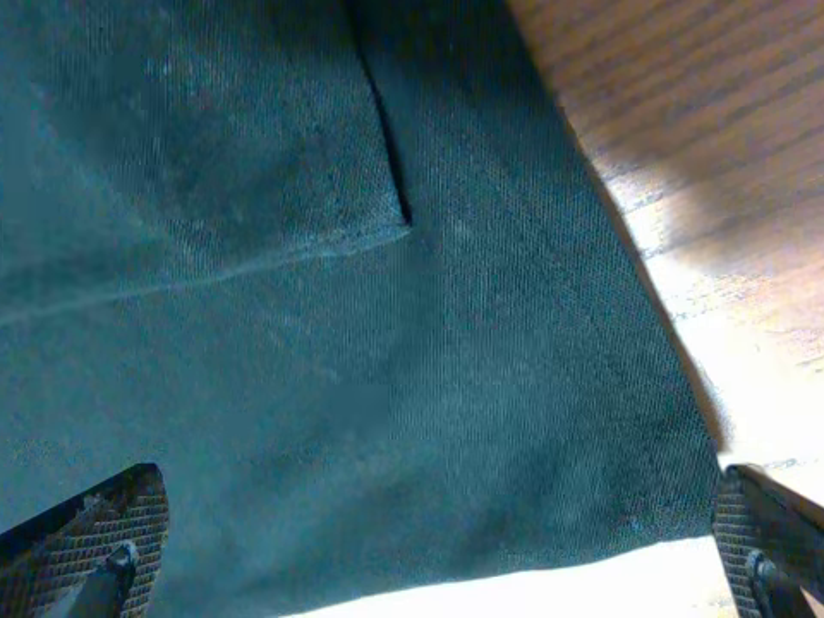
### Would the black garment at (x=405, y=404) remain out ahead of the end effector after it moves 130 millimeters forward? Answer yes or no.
No.

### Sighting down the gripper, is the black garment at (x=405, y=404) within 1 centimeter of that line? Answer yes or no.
No.

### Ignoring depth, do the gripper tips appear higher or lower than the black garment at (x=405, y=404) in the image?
Lower.

